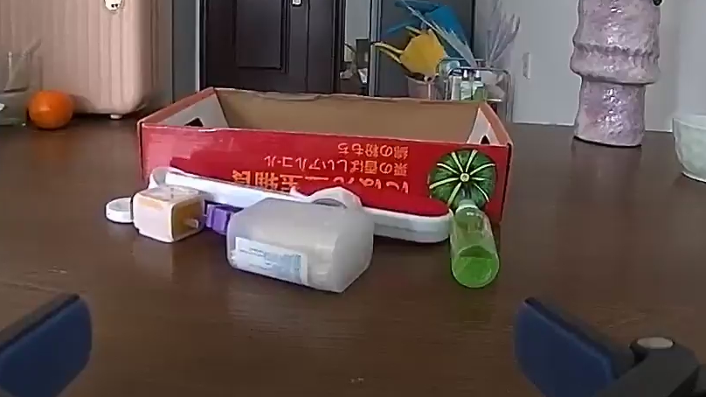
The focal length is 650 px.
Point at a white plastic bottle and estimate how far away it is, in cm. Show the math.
Position in the image: (301, 245)
Endpoints: (227, 239), (373, 239)
Size in the image = 373 − 227 = 146 px
Real size ≈ 9.8 cm
Depth = focal length × real size ÷ size in the image = 650 × 9.8 ÷ 146 = 43.6 cm
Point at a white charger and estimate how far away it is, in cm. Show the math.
Position in the image: (169, 212)
Endpoints: (132, 209), (202, 221)
Size in the image = √((202 − 132)² + (221 − 209)²) = 71 px
Real size ≈ 5.6 cm
Depth = focal length × real size ÷ size in the image = 650 × 5.6 ÷ 71 = 51.3 cm
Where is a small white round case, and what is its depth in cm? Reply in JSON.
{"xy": [122, 210], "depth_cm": 53.0}
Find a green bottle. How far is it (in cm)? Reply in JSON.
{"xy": [474, 247], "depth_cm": 41.7}
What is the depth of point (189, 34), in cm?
506.3
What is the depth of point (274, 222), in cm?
43.6
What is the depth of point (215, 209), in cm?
48.6
